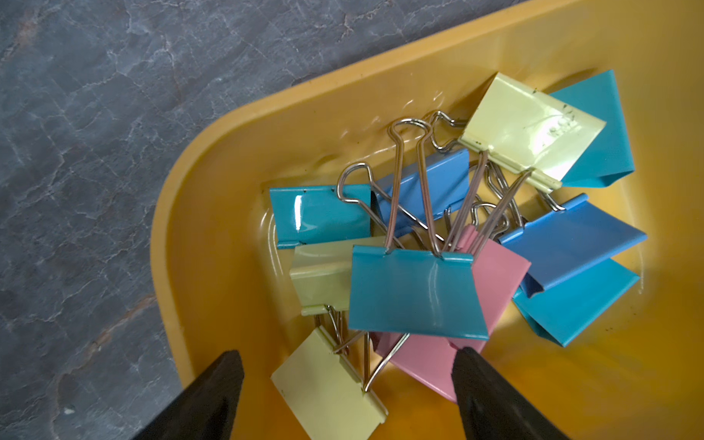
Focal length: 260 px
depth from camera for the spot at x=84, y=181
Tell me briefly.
0.152 meters, roughly.
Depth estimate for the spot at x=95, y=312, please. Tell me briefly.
Looks like 0.153 meters.
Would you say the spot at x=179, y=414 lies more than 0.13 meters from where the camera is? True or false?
false
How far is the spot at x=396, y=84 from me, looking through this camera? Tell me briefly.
Approximately 0.099 meters.
